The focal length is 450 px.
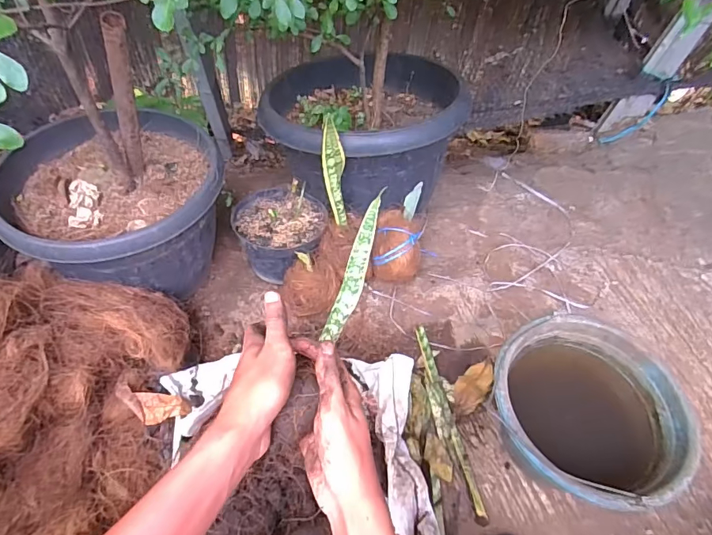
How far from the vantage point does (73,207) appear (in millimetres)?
714

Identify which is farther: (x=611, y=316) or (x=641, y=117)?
(x=641, y=117)

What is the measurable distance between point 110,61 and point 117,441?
51.2 cm

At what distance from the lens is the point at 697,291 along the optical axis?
0.886m

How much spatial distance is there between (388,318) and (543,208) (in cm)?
50.3

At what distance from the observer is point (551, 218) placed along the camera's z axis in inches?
40.76

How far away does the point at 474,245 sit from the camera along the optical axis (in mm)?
953

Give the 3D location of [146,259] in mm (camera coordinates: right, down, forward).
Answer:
(-315, -12, 671)

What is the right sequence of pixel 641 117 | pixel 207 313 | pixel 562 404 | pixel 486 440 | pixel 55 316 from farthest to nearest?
pixel 641 117
pixel 562 404
pixel 207 313
pixel 486 440
pixel 55 316

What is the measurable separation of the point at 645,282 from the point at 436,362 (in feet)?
1.602

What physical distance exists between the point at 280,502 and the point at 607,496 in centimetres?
39.2

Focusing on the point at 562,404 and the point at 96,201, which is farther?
the point at 562,404

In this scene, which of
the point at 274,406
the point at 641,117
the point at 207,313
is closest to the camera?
the point at 274,406

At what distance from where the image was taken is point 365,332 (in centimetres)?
80.1

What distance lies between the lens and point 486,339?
79.8cm

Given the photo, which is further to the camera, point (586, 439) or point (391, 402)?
point (586, 439)

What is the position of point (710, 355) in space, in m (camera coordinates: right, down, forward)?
(0.632, 0.157, 0.796)

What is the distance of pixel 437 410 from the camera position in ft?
2.295

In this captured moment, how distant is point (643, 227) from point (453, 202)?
16.95 inches

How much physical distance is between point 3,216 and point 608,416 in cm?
107.2

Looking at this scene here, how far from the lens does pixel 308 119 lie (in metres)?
0.886

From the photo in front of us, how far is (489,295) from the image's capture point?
86.5cm

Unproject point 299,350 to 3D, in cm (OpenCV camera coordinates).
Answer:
(-5.2, 7.6, 40.6)
